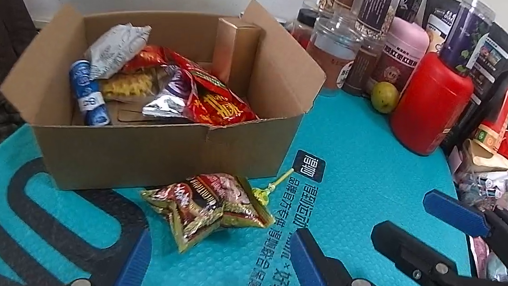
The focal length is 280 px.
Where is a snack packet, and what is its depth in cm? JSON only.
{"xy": [200, 204], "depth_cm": 20.1}
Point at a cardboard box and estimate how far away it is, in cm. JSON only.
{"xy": [125, 153], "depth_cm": 21.6}
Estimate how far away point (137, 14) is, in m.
0.341
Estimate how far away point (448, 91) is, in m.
0.282
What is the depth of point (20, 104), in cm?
17.2
